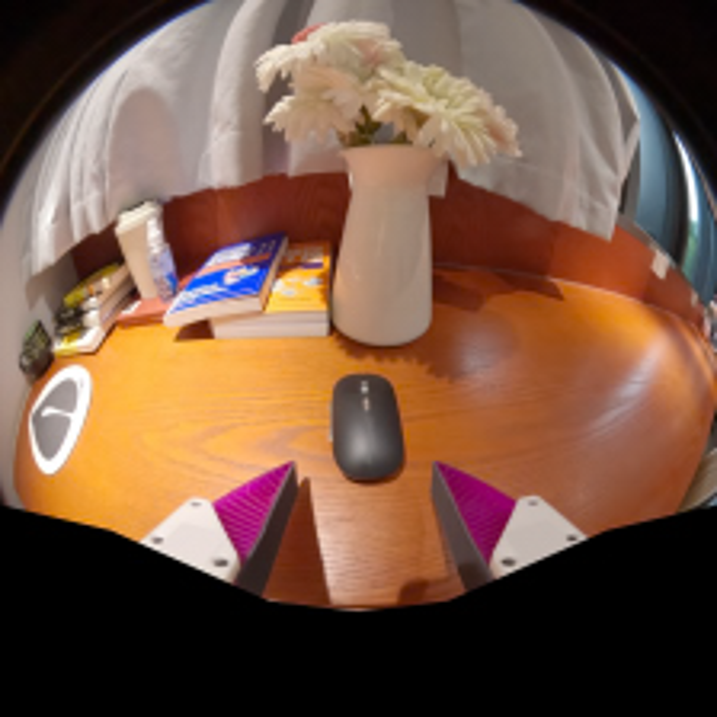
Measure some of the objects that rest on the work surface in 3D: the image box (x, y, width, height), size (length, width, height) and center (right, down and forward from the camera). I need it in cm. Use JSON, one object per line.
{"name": "black computer mouse", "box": [333, 375, 70, 105], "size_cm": [9.0, 5.5, 3.0], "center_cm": [0.7, 5.9, 23.0]}

